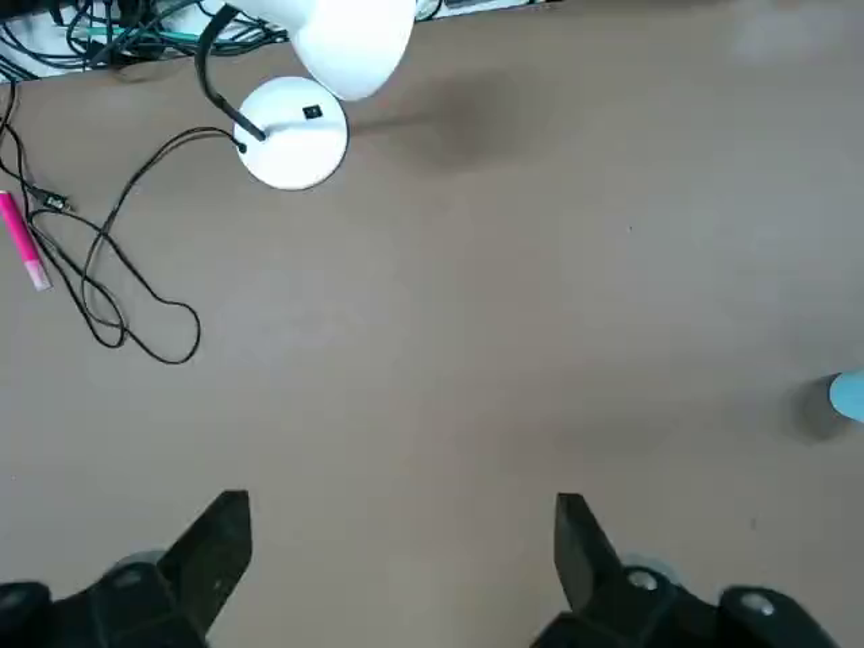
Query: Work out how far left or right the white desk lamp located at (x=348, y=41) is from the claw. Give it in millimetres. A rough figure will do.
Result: left by 56 millimetres
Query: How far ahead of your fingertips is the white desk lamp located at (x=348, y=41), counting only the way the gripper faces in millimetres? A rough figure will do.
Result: around 238 millimetres
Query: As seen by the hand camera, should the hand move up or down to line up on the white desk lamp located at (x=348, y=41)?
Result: up
